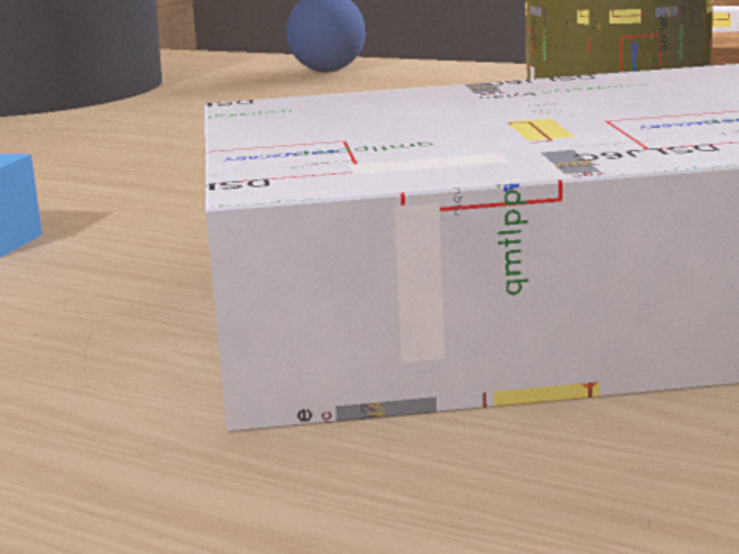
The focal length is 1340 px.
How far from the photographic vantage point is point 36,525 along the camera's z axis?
0.331m

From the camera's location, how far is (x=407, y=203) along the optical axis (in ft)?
1.195

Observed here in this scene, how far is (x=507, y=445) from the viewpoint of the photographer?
361 mm

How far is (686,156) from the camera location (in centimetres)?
38.6

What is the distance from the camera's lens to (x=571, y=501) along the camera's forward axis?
329mm

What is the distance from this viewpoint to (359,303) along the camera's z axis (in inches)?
14.62

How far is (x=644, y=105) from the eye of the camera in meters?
0.460

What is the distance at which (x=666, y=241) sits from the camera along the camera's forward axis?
1.235 feet

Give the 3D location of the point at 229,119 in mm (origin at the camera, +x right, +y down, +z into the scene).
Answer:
(-49, -56, 476)

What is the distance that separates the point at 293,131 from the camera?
1.473 ft

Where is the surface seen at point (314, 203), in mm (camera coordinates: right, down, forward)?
(-15, -20, 361)
